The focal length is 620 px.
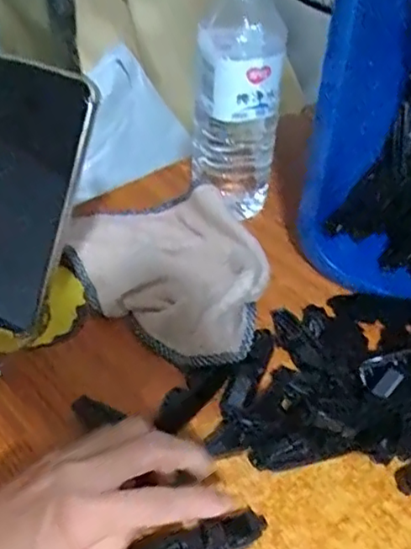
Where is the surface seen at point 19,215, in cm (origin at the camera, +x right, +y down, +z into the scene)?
(-12.1, -3.8, 41.5)

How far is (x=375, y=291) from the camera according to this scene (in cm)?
51.3

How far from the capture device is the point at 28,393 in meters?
0.423

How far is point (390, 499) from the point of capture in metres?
0.368

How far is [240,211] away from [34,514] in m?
0.369

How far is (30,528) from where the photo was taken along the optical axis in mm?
270

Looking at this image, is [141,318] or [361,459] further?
[141,318]

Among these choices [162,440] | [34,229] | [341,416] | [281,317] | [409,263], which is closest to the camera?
[162,440]

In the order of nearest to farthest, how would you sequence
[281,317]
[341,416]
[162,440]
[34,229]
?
[162,440], [341,416], [34,229], [281,317]

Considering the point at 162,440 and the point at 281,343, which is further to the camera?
the point at 281,343

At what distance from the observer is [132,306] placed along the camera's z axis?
0.461 m

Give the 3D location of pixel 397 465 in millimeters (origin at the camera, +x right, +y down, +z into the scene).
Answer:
(122, 121, 383)

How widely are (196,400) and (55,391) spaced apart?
3.87 inches

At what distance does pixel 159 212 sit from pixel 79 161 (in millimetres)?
160

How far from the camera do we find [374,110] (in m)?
0.467

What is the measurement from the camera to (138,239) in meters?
0.525

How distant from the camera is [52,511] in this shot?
0.273 metres

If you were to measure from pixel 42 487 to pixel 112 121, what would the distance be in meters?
0.594

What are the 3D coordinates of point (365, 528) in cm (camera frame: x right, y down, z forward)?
(9.4, 14.9, 35.3)

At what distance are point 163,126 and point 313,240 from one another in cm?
45.3

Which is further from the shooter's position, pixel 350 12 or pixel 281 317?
pixel 281 317

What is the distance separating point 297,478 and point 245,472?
33 millimetres

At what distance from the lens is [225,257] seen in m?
0.493
